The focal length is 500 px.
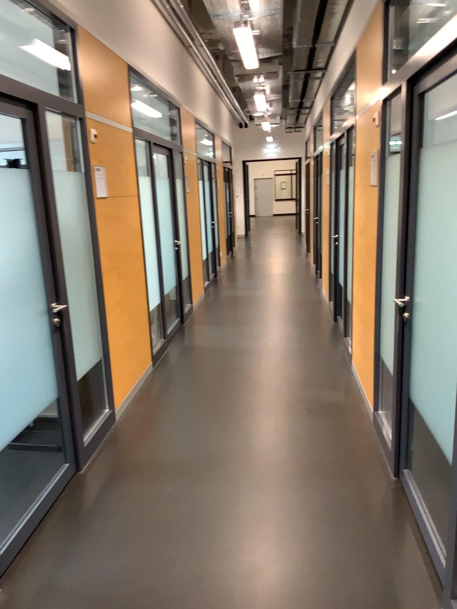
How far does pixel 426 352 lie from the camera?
244 centimetres

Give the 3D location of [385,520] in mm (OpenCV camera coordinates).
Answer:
(759, 1071, 2422)

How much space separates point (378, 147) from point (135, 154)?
2.35 meters

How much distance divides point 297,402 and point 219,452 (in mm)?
896

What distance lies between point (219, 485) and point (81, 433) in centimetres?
97

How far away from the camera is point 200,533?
2.39 meters

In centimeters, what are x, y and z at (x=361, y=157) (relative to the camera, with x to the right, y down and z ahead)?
(87, -91, 326)

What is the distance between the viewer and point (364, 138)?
3240 millimetres

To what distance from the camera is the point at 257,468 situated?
2.92m

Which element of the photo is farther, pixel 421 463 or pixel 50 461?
pixel 50 461

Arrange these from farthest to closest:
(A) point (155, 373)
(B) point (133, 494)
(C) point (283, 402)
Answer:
(A) point (155, 373), (C) point (283, 402), (B) point (133, 494)

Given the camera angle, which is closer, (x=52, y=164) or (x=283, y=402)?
(x=52, y=164)

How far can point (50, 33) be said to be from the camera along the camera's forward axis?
136 inches

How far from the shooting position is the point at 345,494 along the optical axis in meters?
2.64

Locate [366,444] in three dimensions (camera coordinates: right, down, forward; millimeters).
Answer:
(862, 911, 3127)

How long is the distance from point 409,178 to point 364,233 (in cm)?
96

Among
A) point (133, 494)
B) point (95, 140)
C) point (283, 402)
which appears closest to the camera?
point (133, 494)

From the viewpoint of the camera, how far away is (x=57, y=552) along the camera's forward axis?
2312mm

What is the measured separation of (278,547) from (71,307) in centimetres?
185

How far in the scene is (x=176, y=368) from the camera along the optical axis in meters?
4.61

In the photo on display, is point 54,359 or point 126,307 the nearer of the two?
point 54,359

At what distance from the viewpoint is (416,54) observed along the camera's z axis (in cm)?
197

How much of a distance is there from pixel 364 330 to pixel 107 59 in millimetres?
2711
